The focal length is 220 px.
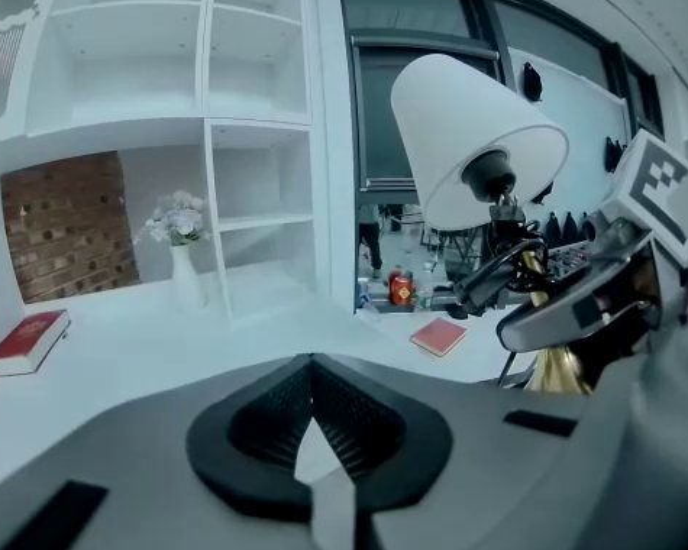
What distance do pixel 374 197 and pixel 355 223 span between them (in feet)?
0.928

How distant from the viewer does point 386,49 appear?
2.561ft

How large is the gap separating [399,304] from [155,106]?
1.389 meters

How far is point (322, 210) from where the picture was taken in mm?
763

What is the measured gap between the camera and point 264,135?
1.539ft

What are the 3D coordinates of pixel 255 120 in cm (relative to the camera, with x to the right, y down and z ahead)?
(-19.3, -35.0, 39.3)

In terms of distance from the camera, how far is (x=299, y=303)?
2.033 ft

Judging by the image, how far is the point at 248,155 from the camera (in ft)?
2.031

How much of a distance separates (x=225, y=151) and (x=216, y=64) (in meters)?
0.302

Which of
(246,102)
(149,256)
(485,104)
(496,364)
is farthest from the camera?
(496,364)

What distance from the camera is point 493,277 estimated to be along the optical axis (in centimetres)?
16.2

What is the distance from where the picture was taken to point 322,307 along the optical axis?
61.4 cm

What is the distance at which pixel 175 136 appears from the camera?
0.389 m

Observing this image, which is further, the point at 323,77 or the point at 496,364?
the point at 496,364

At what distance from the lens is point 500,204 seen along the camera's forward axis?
0.176 m

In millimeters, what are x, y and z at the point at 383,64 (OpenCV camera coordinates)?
(256, -1085, 845)

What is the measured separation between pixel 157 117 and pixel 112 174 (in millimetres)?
801

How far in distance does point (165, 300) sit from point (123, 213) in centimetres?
67.2

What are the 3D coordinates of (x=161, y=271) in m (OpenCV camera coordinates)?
(-0.920, 0.011, 0.887)

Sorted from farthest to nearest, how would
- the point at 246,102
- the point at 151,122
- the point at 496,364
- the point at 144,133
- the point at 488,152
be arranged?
the point at 496,364
the point at 246,102
the point at 144,133
the point at 151,122
the point at 488,152

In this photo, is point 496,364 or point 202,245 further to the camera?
point 496,364

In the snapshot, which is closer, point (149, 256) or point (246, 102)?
point (246, 102)

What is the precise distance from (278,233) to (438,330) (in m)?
0.876
